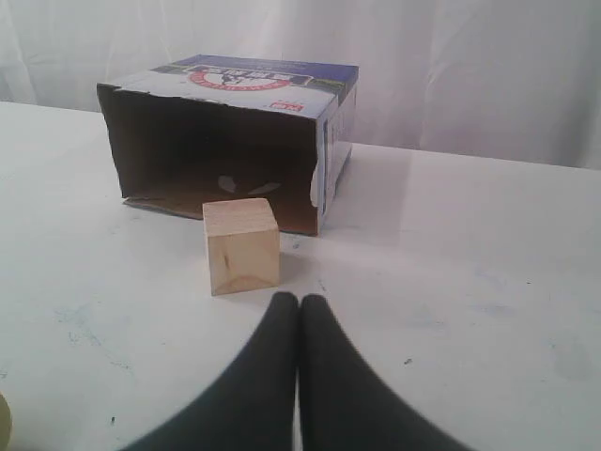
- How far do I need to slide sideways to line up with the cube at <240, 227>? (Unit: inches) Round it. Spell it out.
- Left: two inches
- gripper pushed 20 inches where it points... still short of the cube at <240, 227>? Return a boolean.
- False
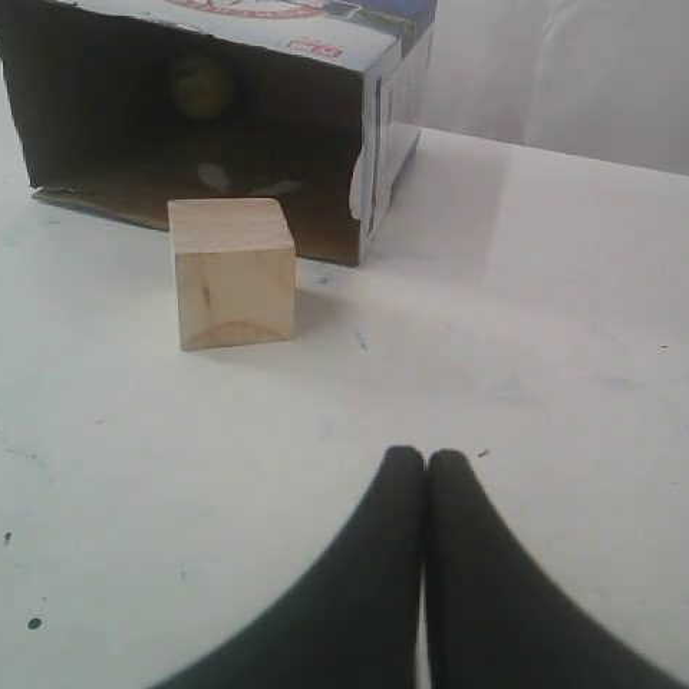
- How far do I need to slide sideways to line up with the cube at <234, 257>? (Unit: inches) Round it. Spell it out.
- Left: four inches
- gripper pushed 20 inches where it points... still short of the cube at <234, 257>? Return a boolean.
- False
